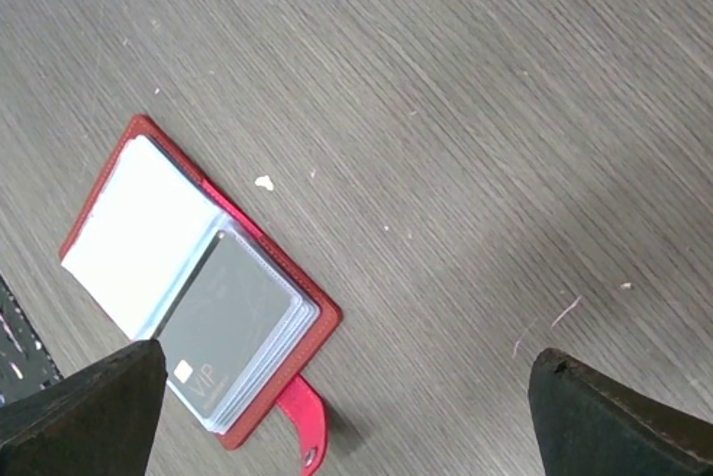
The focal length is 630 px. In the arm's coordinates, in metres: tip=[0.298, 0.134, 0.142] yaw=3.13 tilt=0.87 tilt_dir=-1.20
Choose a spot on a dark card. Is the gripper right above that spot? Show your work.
Dark card: at (229, 309)
Where the gripper would land: (471, 303)
Offset right in the image ≈ -0.119 m
Offset up in the image ≈ -0.008 m
Image right, in the arm's axes = (cos(yaw), sin(yaw)) = (cos(3.13), sin(3.13)) = (-1.000, 0.012)
Image up, in the arm's axes = (-sin(yaw), cos(yaw)) = (-0.012, -1.000)
Move = offset right × image right + offset up × image up = -0.119 × (-1.000, 0.012) + (-0.008) × (-0.012, -1.000) = (0.119, 0.007) m
Target = tip + move = (0.298, 0.134) + (0.119, 0.007) = (0.417, 0.141) m
Distance to move = √(0.119² + 0.007²) = 0.119 m
Lined up (within 0.02 m)? 0.119 ≥ 0.02, so no
